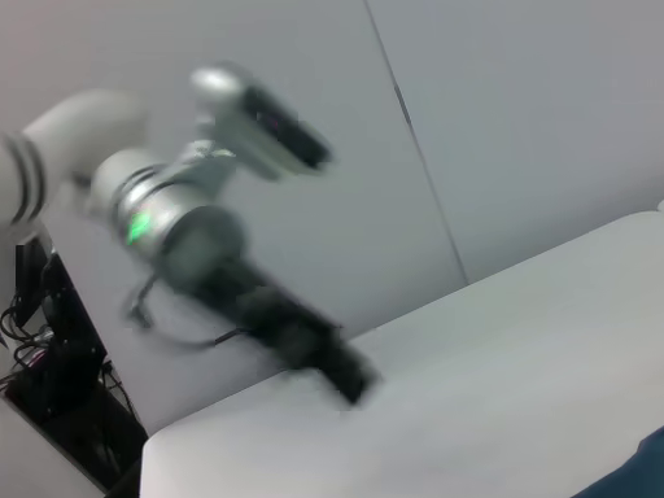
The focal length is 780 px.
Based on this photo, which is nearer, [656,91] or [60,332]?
[656,91]

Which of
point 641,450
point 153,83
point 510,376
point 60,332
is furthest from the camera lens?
point 60,332

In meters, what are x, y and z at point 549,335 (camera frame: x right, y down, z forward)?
(0.183, 0.073, 0.662)

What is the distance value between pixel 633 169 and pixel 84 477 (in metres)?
1.396

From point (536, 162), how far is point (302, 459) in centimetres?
45.7

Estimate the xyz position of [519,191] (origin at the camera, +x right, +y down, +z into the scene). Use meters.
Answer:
(0.217, -0.067, 0.903)

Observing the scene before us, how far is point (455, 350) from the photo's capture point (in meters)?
0.706

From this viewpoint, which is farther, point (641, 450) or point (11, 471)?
point (11, 471)

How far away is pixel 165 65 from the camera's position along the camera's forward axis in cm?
80.6

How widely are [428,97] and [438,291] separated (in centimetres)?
22.1

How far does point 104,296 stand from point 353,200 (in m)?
0.283

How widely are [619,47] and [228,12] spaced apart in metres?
0.441

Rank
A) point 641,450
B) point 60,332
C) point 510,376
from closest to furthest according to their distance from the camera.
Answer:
point 641,450 < point 510,376 < point 60,332

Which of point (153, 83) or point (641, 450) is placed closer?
point (641, 450)

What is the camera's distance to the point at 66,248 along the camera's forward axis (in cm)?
80.4

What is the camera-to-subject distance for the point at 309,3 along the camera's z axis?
829 mm

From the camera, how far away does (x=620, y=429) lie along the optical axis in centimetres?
49.8

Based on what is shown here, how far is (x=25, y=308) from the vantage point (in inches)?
65.74

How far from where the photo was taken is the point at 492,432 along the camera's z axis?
555 millimetres

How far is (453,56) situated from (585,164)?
20.2 centimetres

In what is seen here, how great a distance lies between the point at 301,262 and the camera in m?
0.877

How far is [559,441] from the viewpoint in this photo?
1.683 feet

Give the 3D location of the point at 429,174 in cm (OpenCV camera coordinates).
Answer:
(11.1, -8.5, 88.5)
